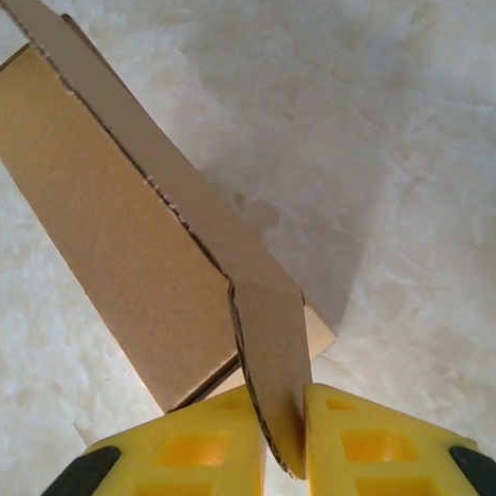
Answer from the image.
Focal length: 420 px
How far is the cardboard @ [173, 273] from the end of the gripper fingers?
5.1 cm.
